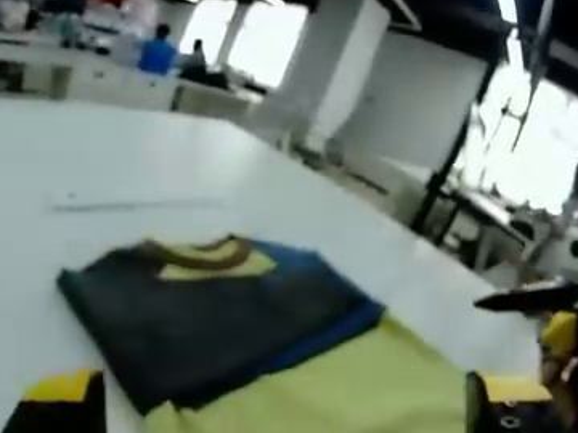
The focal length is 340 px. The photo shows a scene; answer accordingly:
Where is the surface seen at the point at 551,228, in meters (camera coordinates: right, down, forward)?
(1.662, 0.054, 1.689)

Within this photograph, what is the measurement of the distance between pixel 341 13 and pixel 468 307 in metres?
4.456

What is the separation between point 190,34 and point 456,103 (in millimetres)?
4971

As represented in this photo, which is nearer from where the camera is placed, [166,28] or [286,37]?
[166,28]

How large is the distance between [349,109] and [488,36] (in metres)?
2.287

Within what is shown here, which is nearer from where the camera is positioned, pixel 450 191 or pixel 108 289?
pixel 108 289

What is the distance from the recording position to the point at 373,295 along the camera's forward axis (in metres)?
0.441

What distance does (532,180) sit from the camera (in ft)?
11.419

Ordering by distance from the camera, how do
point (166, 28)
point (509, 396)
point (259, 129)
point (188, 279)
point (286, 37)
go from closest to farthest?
point (509, 396)
point (188, 279)
point (259, 129)
point (166, 28)
point (286, 37)

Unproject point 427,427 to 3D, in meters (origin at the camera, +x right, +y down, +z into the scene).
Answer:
(0.125, 0.186, 0.243)

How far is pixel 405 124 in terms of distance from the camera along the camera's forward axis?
4440 mm

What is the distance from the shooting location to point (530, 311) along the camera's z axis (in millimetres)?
324

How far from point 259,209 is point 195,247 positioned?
8.26 inches

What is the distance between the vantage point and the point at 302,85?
4332 millimetres

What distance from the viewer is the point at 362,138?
4.818m

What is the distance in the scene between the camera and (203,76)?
2.583 meters

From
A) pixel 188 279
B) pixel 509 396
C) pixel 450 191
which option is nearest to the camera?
pixel 509 396

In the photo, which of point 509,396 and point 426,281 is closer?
point 509,396

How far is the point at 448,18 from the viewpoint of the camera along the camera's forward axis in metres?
3.623

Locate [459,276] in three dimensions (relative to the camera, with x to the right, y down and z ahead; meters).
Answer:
(0.363, 0.124, 0.651)

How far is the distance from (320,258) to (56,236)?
336mm

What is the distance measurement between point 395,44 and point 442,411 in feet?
17.242

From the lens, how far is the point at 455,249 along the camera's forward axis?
2289 mm
